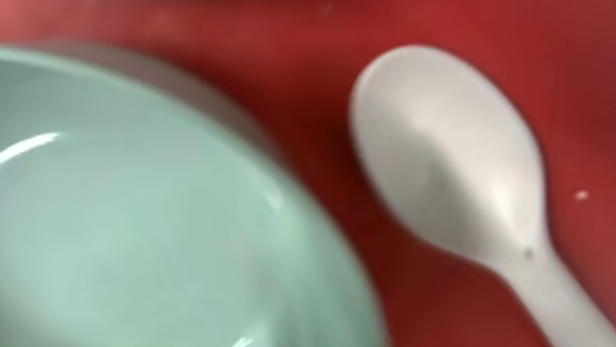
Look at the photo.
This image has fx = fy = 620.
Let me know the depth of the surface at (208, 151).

138mm

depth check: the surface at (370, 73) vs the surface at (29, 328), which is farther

the surface at (29, 328)

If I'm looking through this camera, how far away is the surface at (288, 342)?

141mm

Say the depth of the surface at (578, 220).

148mm

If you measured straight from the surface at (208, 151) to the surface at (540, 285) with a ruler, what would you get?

81mm

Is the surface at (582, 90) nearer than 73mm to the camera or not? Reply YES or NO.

NO

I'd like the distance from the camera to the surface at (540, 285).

143mm

